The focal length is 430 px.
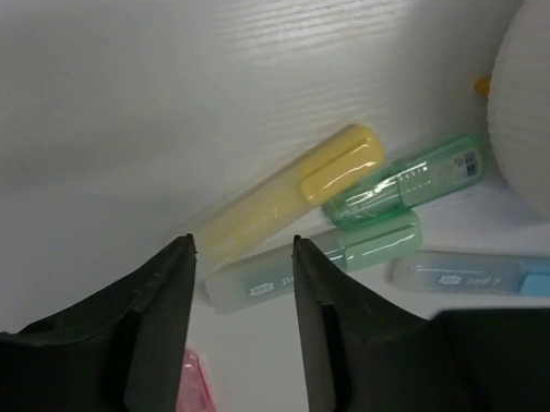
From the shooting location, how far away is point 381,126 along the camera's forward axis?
0.21 meters

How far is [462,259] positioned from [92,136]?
209mm

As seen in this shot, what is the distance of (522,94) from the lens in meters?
0.18

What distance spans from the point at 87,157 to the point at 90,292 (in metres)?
0.07

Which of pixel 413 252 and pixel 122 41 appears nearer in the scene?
pixel 122 41

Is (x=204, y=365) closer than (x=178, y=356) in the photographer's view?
No

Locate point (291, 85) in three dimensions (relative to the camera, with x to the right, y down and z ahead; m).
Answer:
(0.008, -0.057, 0.199)

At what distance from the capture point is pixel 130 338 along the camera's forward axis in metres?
0.07

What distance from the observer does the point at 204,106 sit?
196 mm

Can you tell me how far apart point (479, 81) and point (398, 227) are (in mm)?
84

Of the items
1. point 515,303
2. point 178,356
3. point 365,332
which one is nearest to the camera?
point 365,332

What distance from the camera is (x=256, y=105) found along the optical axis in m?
0.20

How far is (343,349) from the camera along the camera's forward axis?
0.201ft

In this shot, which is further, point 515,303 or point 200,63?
point 515,303

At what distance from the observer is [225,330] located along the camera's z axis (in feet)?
0.80

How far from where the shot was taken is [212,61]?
0.621 ft

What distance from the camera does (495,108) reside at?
0.20m

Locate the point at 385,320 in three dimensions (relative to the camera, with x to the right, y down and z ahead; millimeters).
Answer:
(20, 21, 77)

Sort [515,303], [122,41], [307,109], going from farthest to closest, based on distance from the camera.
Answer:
[515,303]
[307,109]
[122,41]

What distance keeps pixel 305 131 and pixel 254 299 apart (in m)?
0.09

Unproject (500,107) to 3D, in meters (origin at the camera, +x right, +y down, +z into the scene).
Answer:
(0.101, -0.044, 0.192)

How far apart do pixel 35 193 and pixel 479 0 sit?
22.8cm

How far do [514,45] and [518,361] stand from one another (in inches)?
7.43
